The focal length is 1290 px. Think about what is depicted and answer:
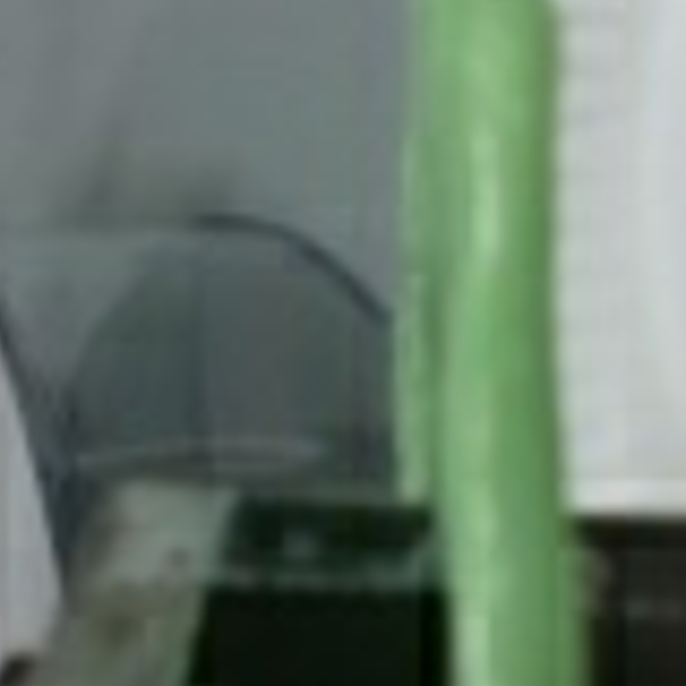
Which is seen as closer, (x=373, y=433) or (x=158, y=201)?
(x=373, y=433)

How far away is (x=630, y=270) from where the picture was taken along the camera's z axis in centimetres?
18.8

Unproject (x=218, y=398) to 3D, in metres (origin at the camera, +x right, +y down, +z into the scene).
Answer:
(-0.028, 0.013, 0.291)

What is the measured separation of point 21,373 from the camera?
0.21 meters

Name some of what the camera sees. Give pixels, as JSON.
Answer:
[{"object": "lettuce", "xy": [484, 398]}]

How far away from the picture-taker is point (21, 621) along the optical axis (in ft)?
0.56

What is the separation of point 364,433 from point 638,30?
92 mm

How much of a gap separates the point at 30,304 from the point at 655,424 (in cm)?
11.8

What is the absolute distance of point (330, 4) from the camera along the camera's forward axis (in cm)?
27.3

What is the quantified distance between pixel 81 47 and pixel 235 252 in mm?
108

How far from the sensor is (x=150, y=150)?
1.092 feet

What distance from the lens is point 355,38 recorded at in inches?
10.46

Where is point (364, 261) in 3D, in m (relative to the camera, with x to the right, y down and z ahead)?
(0.004, -0.016, 0.258)

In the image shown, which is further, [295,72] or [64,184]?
[64,184]

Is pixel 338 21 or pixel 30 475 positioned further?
pixel 338 21

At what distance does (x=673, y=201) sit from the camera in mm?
185

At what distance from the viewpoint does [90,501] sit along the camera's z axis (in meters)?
0.19
